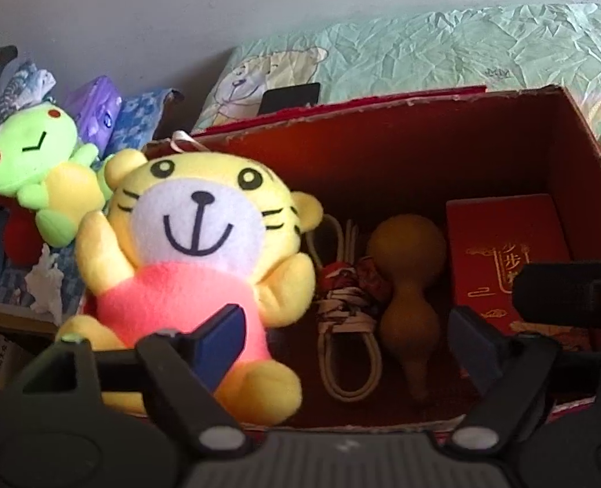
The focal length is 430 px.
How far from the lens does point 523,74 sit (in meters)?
0.418

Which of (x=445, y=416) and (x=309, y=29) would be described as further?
(x=309, y=29)

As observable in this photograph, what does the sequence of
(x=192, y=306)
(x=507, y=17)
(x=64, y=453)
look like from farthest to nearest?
(x=507, y=17), (x=192, y=306), (x=64, y=453)

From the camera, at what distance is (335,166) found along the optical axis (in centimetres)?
28.6

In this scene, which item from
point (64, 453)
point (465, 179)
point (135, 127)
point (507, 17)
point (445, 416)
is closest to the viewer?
point (64, 453)

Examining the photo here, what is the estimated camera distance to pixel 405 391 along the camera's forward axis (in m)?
0.255

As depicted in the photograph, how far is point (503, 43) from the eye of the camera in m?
0.461

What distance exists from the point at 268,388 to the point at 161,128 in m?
0.525

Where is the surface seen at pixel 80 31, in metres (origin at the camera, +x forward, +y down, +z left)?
(0.645, -0.371, 0.414)

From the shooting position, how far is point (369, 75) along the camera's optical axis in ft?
1.607

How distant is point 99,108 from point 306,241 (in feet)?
1.541

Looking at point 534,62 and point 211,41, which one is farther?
point 211,41

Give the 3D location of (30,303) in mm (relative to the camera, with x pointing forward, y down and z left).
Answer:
(451, 79, 332)

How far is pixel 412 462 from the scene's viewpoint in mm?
57

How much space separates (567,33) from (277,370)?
550 millimetres

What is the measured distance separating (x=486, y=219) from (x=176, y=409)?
257 millimetres

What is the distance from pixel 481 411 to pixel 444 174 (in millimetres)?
236

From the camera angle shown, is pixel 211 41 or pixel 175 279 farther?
pixel 211 41

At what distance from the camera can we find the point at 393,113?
0.250 m

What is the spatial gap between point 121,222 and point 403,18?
0.521m

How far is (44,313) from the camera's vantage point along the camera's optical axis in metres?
0.430

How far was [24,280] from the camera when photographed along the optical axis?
1.553 ft

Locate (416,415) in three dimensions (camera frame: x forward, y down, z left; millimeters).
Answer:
(246, 108, -69)
